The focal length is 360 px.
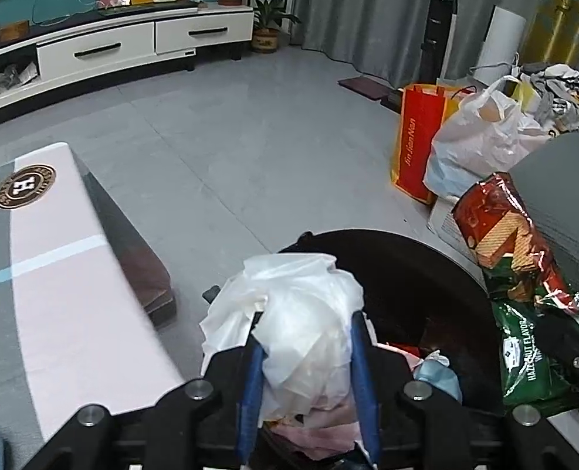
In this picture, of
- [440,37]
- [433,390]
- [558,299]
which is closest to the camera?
[433,390]

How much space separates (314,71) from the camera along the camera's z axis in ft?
6.54

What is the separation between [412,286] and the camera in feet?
1.09

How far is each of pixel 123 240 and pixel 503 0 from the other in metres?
1.83

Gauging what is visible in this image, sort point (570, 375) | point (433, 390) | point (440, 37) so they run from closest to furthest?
1. point (433, 390)
2. point (570, 375)
3. point (440, 37)

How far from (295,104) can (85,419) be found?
5.418ft

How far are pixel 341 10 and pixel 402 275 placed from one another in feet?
7.48

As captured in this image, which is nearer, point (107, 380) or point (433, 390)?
point (433, 390)

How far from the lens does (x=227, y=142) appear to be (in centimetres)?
125.3

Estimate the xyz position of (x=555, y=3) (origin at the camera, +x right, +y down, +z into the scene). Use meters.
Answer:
(1.173, -1.042, 1.027)

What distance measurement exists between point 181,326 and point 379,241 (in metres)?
0.53

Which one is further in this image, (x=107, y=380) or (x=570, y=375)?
(x=107, y=380)

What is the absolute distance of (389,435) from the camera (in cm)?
6.4

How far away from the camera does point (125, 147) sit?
1174 mm

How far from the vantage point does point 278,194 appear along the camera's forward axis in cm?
106.0

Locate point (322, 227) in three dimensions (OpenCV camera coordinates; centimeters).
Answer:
(9.0, -2.2, 97.7)

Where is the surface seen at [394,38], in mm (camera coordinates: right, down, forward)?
(608, -1159, 1841)

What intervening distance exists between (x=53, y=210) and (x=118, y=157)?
3.026ft

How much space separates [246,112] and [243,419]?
1.50m

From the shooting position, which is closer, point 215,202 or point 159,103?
point 215,202

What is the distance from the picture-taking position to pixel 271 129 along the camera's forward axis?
1.37 m

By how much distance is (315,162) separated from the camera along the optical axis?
4.011 feet

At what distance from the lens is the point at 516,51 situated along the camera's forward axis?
120.6cm
